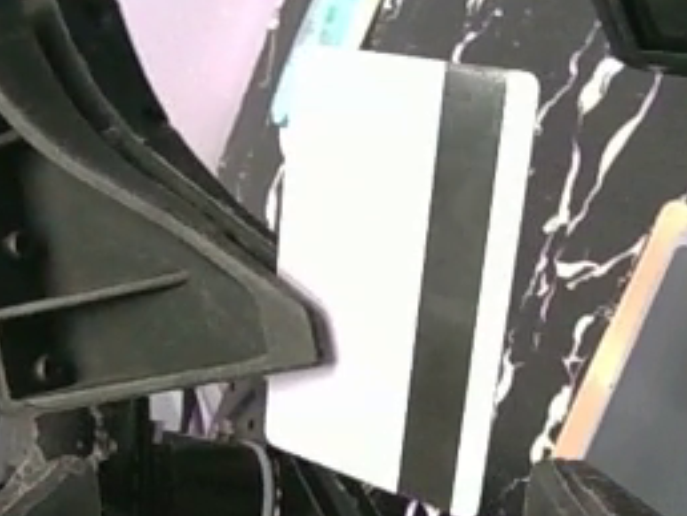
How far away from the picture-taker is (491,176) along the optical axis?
18.8 centimetres

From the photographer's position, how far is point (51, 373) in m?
0.243

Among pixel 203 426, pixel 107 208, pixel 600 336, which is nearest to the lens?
pixel 107 208

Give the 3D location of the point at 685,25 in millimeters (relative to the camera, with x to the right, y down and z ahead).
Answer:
(89, -60, 275)

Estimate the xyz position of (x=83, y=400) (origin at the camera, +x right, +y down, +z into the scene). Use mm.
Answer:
(-58, 32, 234)

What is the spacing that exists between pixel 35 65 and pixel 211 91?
46.6 cm

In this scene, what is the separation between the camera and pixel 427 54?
1.567 ft

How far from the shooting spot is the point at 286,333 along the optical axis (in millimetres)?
213

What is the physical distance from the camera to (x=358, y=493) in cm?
43.3

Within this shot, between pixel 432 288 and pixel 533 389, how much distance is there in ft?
0.526

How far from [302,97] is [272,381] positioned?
60mm

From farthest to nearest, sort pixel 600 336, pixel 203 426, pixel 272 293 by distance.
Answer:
1. pixel 203 426
2. pixel 600 336
3. pixel 272 293

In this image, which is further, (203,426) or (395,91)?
(203,426)

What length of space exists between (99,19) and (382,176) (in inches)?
4.08

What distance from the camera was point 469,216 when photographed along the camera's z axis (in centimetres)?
19.1

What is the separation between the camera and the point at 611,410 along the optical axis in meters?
0.292

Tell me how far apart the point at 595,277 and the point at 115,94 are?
0.532ft

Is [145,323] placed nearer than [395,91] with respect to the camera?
No

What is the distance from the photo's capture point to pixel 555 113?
1.238ft

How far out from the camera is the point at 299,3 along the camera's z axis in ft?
2.109

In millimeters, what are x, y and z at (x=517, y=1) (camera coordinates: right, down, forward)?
(68, -100, 420)

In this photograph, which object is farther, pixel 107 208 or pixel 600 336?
pixel 600 336
